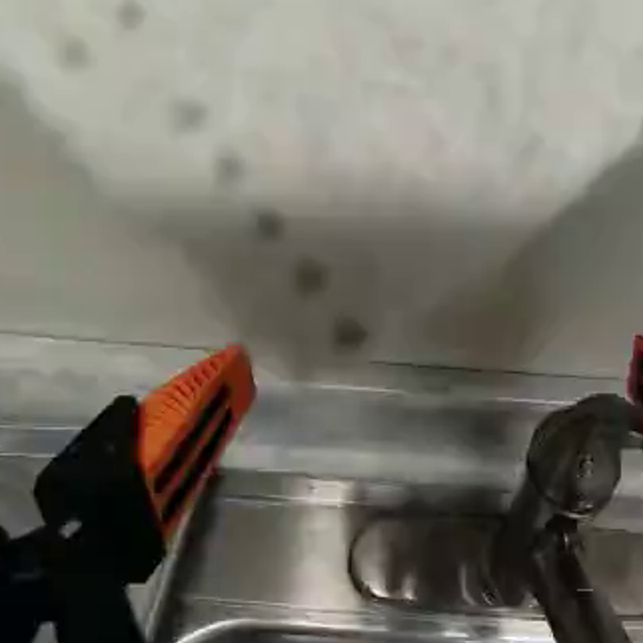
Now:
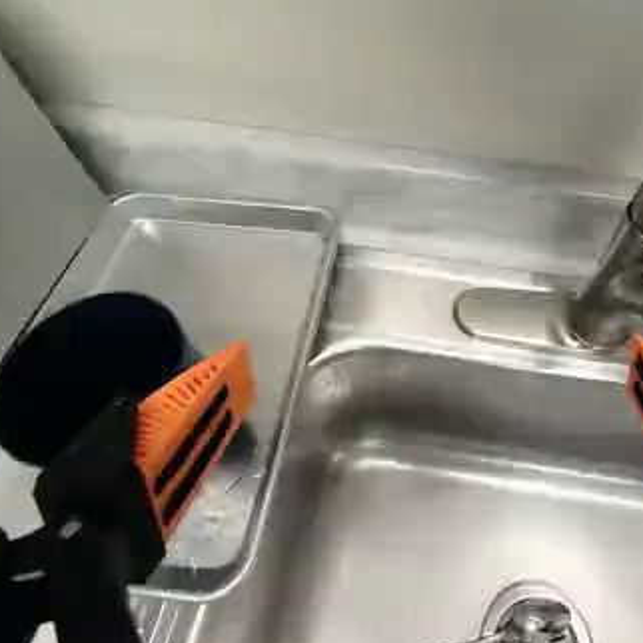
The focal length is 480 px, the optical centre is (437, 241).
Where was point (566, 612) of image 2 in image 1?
out of view
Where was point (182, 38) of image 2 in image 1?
[2, 260]
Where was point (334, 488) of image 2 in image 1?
out of view
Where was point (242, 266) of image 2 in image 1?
hidden
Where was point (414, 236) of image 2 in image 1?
[305, 450]
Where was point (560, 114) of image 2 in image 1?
[451, 319]
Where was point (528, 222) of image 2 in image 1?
[435, 431]
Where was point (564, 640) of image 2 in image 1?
out of view
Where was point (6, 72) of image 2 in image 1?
out of view
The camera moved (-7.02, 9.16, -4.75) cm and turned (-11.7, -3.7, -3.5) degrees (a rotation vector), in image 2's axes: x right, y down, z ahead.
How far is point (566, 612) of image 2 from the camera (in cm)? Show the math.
In image 1: out of view, so can't triangulate
Depth by eye ≈ 48.7 cm
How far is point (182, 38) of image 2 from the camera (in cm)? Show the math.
In image 1: (2, 260)
Lens distortion: too large to triangulate
Depth by eye ≈ 38.7 cm
